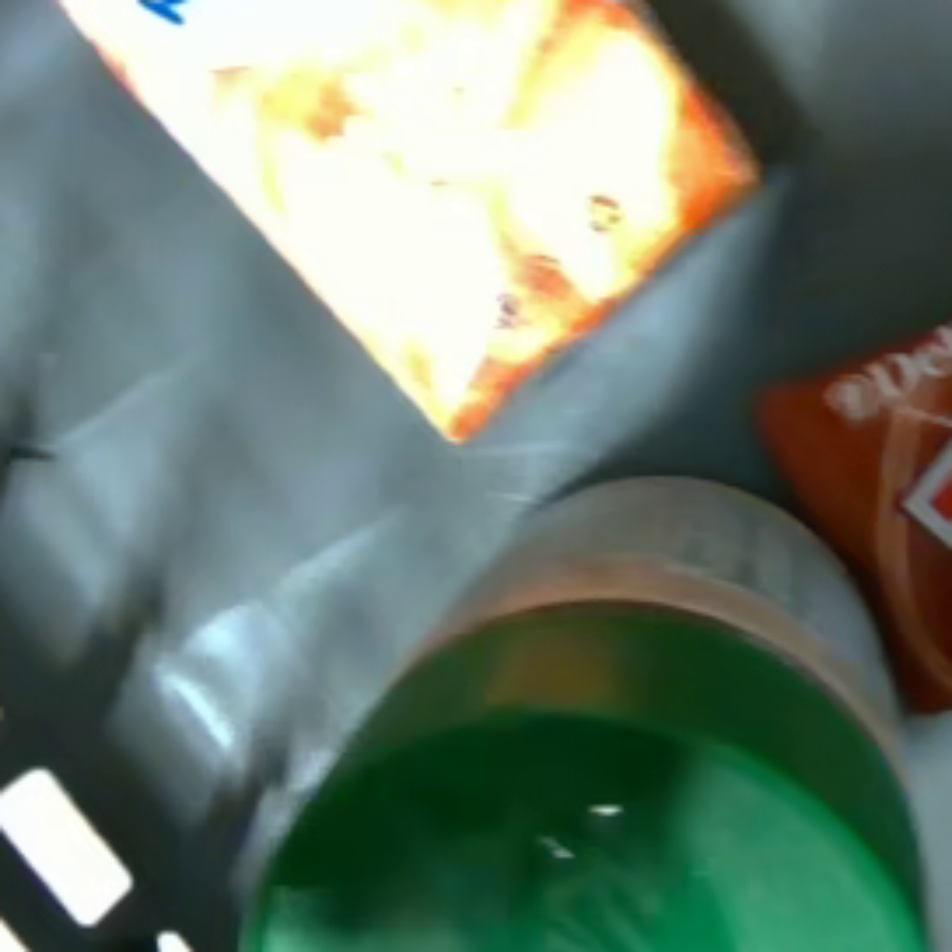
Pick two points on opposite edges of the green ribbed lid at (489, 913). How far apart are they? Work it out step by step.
Real span ≈ 6.4 cm
Endpoints: (252, 916), (917, 909)
Apparent span = sqrt((917 - 252)^2 + (916 - 909)^2) = 665 px
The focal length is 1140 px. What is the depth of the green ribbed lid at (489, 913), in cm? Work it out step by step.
Depth = focal length * real span / apparent span = 1140 * 6.4 / 665 = 11.0 cm
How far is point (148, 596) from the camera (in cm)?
19.4
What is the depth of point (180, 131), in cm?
14.0
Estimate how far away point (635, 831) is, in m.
0.104
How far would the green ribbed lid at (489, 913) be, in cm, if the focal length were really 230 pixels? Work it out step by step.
Depth = focal length * real span / apparent span = 230 * 6.4 / 665 = 2.2 cm
